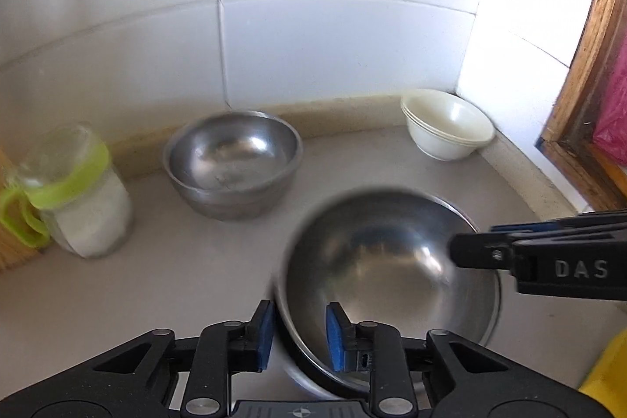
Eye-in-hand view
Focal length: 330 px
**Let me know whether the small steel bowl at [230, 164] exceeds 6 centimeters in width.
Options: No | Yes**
Yes

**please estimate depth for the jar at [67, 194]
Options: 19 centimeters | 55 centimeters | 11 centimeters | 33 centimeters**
19 centimeters

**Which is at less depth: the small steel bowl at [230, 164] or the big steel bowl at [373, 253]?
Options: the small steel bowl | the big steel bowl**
the big steel bowl

